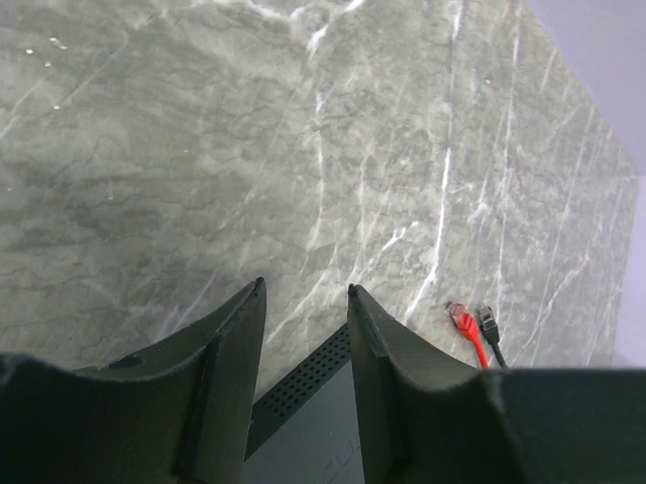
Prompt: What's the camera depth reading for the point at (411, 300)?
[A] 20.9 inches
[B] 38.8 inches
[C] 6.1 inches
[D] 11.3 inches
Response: [D] 11.3 inches

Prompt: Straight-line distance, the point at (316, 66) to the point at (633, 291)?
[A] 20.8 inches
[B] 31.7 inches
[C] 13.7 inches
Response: [B] 31.7 inches

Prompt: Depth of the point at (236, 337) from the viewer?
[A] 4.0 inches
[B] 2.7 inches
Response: [A] 4.0 inches

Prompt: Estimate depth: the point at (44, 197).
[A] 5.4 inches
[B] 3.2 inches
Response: [A] 5.4 inches

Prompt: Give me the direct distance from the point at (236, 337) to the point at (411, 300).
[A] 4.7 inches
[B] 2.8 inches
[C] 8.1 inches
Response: [C] 8.1 inches

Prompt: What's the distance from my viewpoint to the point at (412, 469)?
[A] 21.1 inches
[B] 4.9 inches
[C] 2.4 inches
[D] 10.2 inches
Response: [C] 2.4 inches

